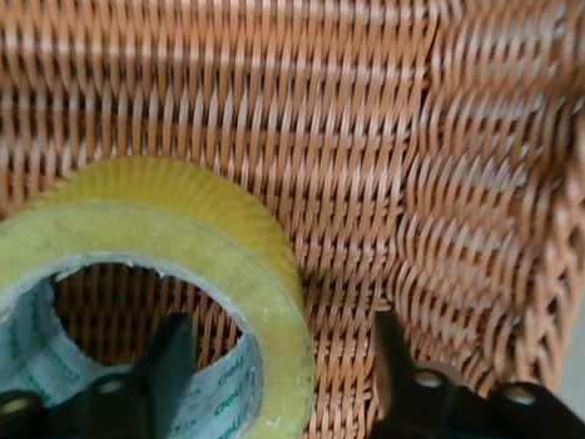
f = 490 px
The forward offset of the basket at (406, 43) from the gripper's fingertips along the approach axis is 2.1 cm.
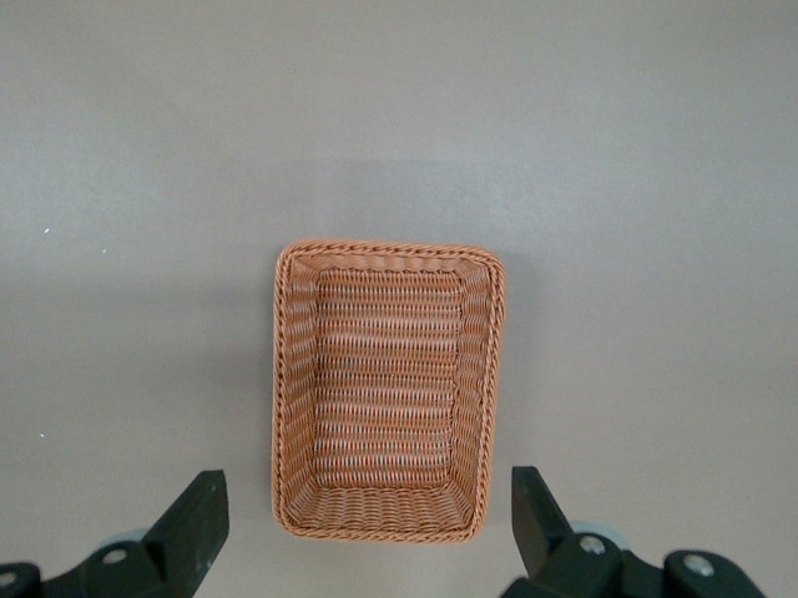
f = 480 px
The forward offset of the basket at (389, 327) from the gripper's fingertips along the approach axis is 40.2 cm.
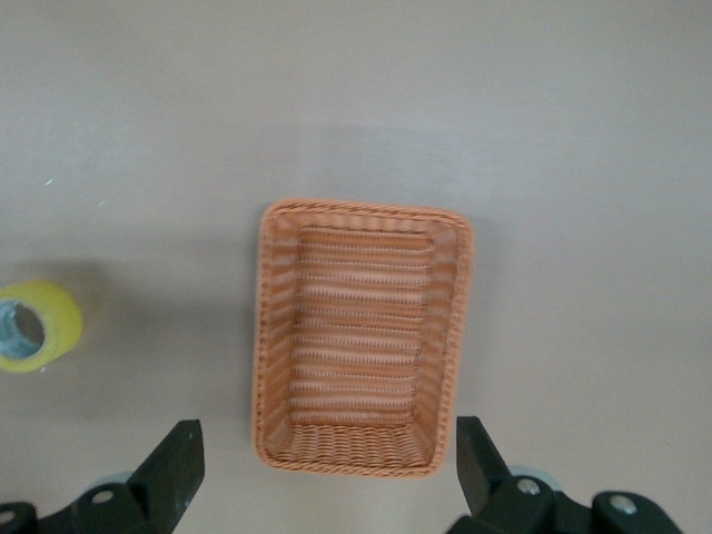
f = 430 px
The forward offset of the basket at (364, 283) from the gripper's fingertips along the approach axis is 38.8 cm.
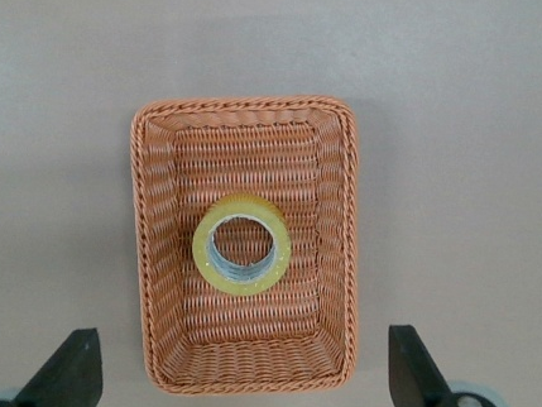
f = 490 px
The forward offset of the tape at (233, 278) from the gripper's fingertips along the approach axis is 38.8 cm.
